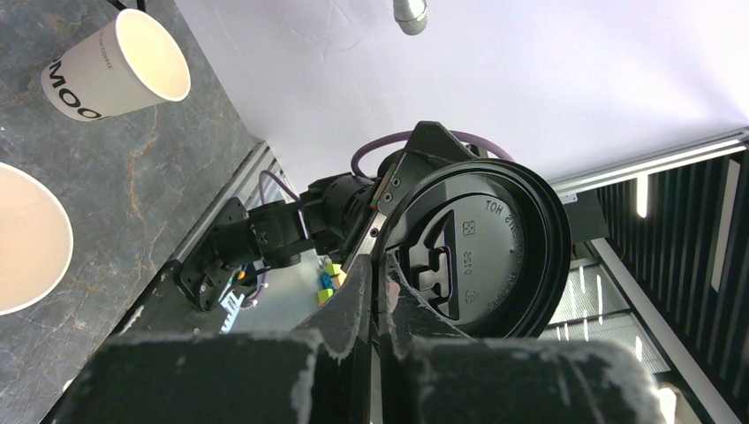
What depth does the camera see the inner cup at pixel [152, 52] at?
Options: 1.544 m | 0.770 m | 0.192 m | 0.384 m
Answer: 0.384 m
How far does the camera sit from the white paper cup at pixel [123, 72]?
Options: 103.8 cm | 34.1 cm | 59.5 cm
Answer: 34.1 cm
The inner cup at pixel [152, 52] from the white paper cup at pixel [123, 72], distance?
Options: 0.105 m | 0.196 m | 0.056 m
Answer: 0.056 m
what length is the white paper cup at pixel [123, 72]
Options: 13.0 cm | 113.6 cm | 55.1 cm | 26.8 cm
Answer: 13.0 cm
